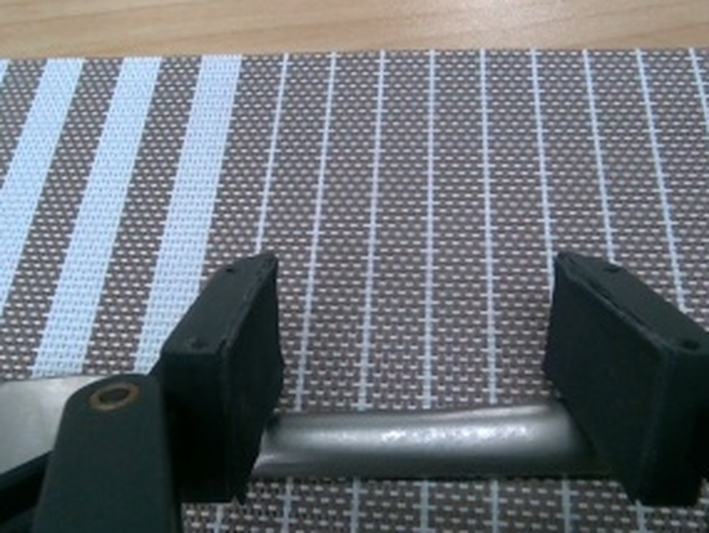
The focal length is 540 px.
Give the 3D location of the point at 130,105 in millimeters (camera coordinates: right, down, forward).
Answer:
(-57, -41, 137)

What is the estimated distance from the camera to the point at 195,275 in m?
0.117

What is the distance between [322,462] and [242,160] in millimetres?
71

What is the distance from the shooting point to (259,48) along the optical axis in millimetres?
140

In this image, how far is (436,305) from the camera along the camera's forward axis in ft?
0.357

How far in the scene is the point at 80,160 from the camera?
5.22 inches

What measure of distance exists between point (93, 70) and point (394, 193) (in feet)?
0.292

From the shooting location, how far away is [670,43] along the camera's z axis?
0.126m

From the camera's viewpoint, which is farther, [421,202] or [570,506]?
[421,202]

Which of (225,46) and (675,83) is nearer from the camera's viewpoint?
(675,83)

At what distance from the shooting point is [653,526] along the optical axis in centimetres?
9.0

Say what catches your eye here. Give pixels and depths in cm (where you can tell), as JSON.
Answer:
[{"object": "mat", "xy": [588, 163], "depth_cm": 11.7}, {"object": "knife", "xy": [401, 439]}]

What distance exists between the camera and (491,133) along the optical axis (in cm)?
12.2

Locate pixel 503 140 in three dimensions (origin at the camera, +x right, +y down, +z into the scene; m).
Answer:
(0.034, -0.028, 0.121)

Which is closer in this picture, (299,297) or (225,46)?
(299,297)

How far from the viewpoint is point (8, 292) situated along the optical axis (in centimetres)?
12.1

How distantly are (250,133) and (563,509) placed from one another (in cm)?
10.3
